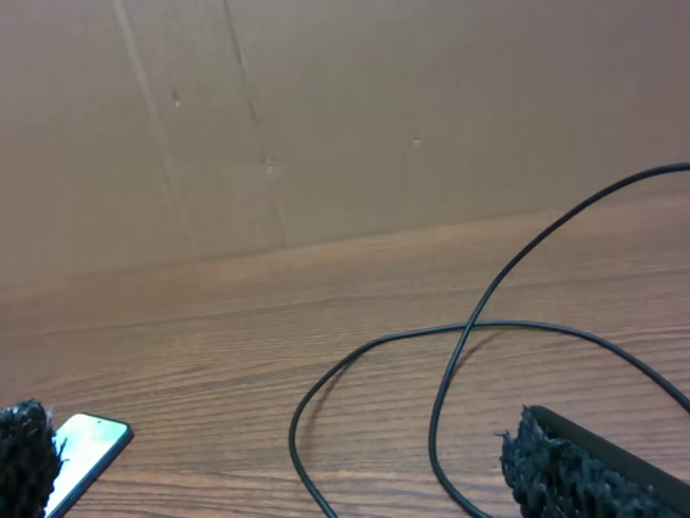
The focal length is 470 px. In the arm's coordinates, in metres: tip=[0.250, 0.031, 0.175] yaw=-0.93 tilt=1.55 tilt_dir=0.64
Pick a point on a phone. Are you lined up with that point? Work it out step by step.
Phone: at (92, 438)
Going straight down, the gripper lands: below the picture
Gap right in the picture ≈ -0.217 m
Gap up in the picture ≈ 0.214 m
Picture right, in the arm's axes = (cos(yaw), sin(yaw)) = (cos(-0.93), sin(-0.93)) = (0.598, -0.802)
Picture up, in the arm's axes = (-sin(yaw), cos(yaw)) = (0.802, 0.598)
Move = gap right × picture right + gap up × picture up = -0.217 × (0.598, -0.802) + 0.214 × (0.802, 0.598) = (0.042, 0.302) m
New position = tip + move = (0.250, 0.031) + (0.042, 0.302) = (0.292, 0.333) m
Distance to move = √(0.042² + 0.302²) = 0.305 m
Lined up (within 0.02 m)? 0.305 ≥ 0.02, so no
